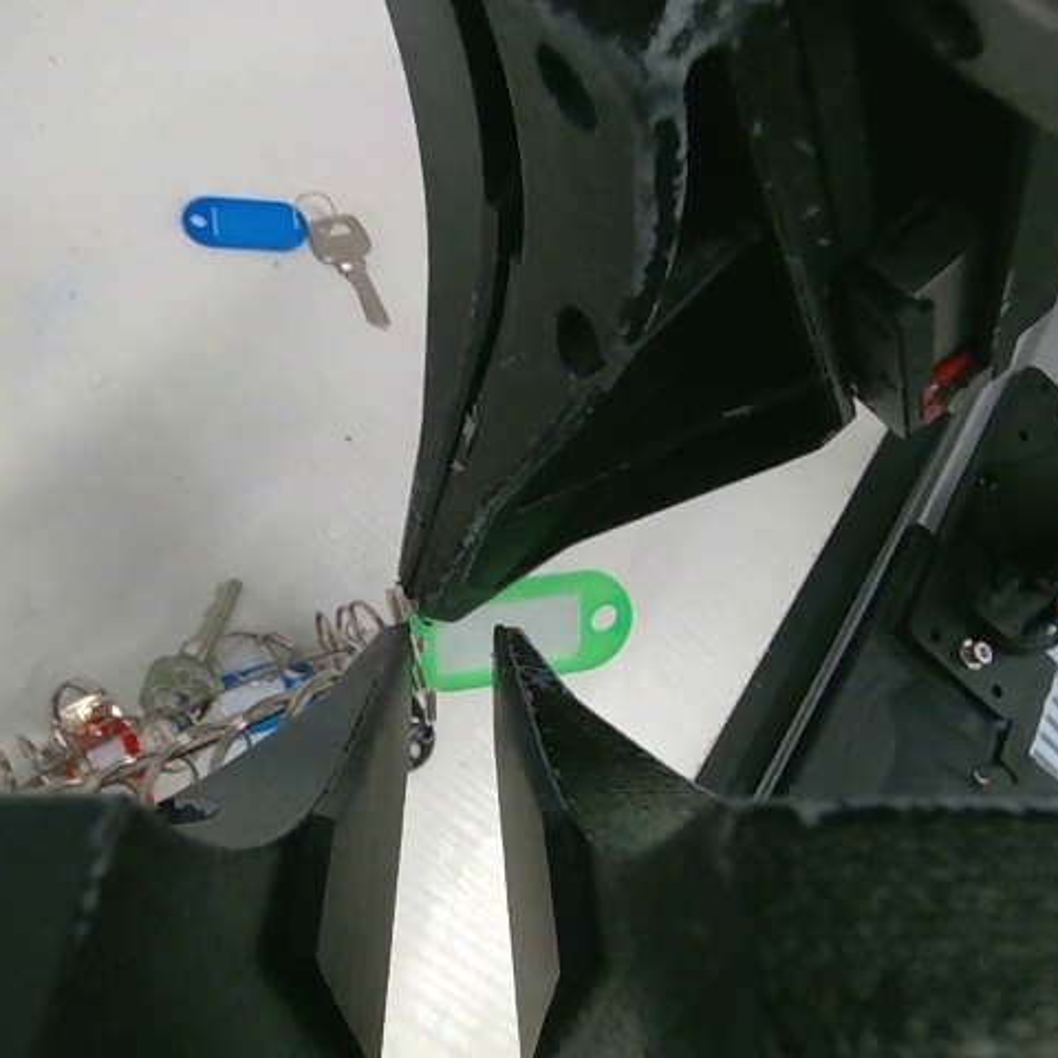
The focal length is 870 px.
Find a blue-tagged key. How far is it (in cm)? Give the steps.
Position in the image: (217, 221)
Opposite edges: (183, 221), (306, 227)
Apparent size = sqrt((306 - 183)^2 + (227 - 221)^2) = 123 px
Actual size: about 4.8 cm
Depth = focal length * actual size / apparent size = 870 * 4.8 / 123 = 34.0 cm
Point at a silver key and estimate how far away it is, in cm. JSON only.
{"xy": [338, 236], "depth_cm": 35.6}
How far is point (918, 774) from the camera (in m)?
0.376
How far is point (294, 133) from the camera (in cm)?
36.3
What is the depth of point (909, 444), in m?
0.440
